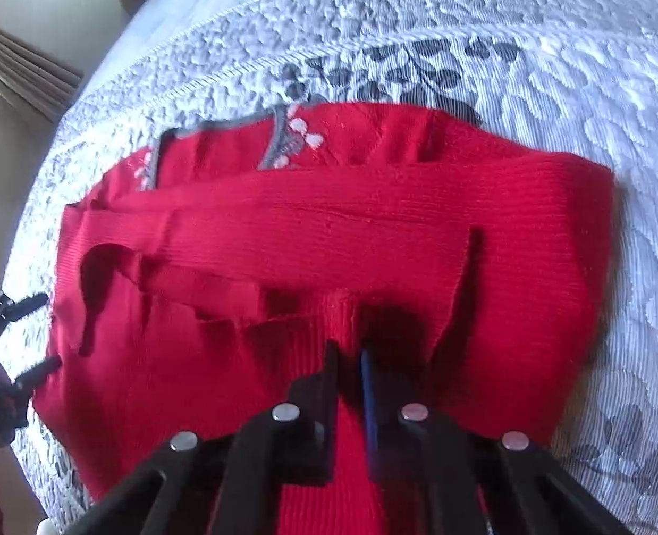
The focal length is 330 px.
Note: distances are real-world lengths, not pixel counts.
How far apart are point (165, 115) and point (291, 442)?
0.365 meters

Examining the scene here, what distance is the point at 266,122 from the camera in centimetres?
22.5

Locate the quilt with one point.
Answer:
[613, 98]

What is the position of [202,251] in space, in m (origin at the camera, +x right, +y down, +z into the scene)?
(-0.080, -0.010, 0.196)

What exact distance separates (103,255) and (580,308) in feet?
1.064

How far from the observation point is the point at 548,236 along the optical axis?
10.3cm

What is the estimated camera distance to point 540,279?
0.104 metres

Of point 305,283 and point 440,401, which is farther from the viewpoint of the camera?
point 305,283

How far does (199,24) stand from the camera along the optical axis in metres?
0.363

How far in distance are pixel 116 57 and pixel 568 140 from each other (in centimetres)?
86.2

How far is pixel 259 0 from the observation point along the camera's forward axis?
0.311 meters

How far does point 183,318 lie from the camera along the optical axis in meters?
0.180

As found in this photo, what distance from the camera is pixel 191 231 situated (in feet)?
0.680

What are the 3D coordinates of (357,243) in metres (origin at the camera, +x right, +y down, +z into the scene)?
(0.013, -0.011, 0.144)

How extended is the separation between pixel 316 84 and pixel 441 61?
95 millimetres

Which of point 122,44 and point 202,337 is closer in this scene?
point 202,337

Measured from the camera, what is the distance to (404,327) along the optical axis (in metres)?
0.124

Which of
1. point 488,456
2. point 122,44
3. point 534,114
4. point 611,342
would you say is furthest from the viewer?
point 122,44
